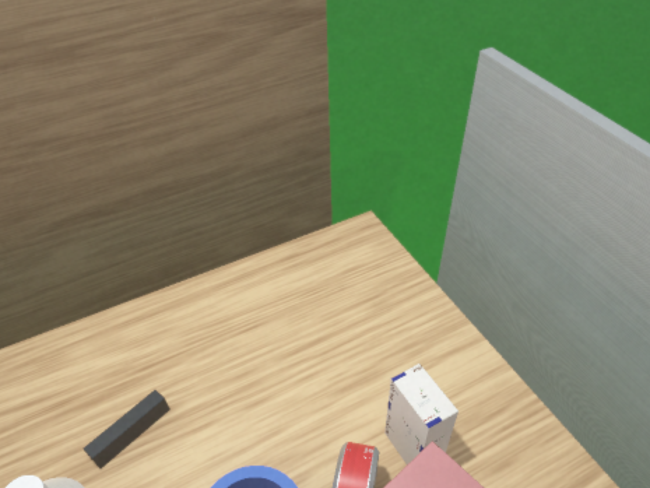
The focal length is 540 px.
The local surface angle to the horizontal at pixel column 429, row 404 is 0 degrees.
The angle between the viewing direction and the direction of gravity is 46 degrees.
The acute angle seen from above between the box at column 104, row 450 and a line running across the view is 49 degrees.
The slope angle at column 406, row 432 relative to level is 90 degrees.
